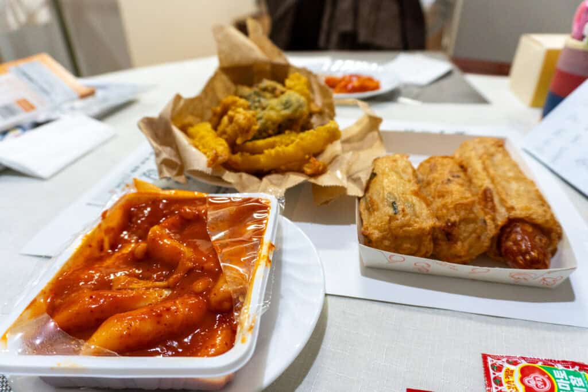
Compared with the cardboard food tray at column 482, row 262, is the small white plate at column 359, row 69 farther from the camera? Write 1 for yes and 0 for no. 1
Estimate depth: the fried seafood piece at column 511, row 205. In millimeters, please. Along the camera's viewing axis, the fried seafood piece at column 511, row 205 is 354 mm out.
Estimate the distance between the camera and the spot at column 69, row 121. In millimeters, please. The spot at column 69, row 121 lies at roughly 573 mm from the camera.
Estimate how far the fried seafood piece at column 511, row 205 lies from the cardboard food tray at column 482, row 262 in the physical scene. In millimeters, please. A string stretched from the cardboard food tray at column 482, row 262 to the fried seafood piece at column 511, row 205 would measure 50 mm.
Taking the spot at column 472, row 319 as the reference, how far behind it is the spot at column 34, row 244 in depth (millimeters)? The front-to-back separation from the spot at column 472, row 319 back to the spot at column 34, row 244 is 66 mm.
